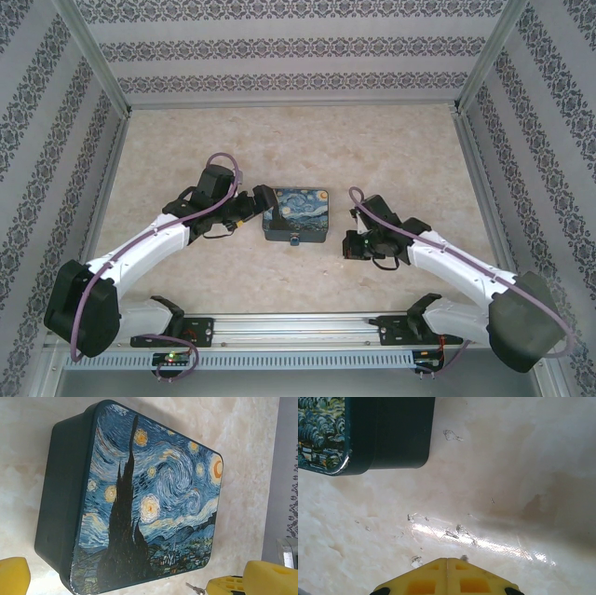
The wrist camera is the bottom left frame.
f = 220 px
Operator: What's the along-axis gap between the gripper tips and the rectangular box seen at (149, 495)?
Robot: around 8.0cm
Operator: teleop check: sideways distance from claw to the rectangular box seen at (149, 495)?
Robot: right: 1.0cm
